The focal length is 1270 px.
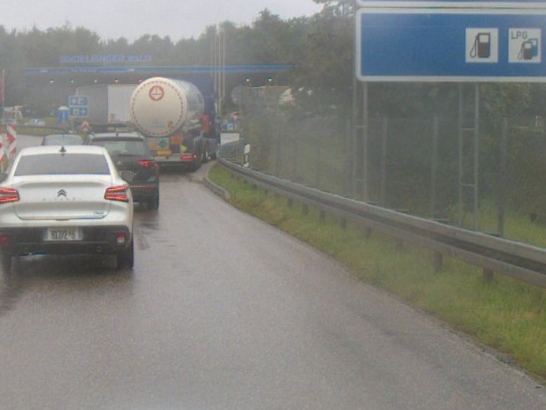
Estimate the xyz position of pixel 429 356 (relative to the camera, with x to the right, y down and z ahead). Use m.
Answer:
(1.13, 1.05, 9.51)

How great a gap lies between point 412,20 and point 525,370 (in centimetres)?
1536

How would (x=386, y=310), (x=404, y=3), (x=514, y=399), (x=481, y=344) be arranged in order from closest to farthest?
(x=514, y=399) < (x=481, y=344) < (x=386, y=310) < (x=404, y=3)

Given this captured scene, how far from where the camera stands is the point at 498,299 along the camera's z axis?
486 inches

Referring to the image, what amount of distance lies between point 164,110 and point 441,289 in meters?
32.5

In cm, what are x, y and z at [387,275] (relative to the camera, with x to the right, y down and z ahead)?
(133, 79, 1524)

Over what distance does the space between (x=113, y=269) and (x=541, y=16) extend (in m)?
12.1

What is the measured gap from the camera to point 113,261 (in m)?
14.9

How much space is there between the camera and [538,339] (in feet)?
33.7

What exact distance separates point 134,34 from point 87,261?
30.9m

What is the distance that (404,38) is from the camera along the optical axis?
23.8 m

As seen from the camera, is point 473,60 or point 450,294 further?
point 473,60

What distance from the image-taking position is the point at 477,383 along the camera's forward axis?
8.52m

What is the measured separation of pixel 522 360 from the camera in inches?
386

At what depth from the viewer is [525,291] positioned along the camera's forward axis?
12543 millimetres

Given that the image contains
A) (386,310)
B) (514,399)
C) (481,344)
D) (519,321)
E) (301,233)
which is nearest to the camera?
(514,399)

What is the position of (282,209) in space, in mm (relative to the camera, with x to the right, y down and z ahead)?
(178, 91, 26422)

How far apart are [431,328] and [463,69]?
1352 centimetres

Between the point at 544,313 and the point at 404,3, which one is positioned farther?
the point at 404,3

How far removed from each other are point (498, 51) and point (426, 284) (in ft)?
35.4

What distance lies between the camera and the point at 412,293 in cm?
1367

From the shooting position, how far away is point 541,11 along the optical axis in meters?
24.1

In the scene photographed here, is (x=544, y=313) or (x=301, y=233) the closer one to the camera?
(x=544, y=313)
